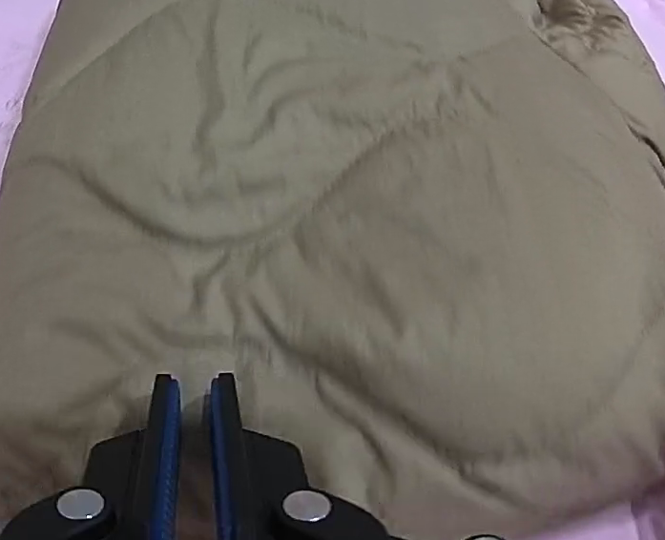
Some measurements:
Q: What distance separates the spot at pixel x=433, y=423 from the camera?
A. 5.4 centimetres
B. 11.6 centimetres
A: B.
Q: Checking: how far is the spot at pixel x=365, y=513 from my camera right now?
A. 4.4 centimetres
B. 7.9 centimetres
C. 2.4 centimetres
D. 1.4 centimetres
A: B.
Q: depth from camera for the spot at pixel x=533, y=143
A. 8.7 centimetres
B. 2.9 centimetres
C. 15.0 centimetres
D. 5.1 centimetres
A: C.
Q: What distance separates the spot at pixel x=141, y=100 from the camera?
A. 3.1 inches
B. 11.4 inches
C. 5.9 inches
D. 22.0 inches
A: C.
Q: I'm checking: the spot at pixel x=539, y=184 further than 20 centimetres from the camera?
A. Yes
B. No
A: B.
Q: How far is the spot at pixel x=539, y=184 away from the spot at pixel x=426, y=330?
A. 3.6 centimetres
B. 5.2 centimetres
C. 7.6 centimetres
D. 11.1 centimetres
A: B.
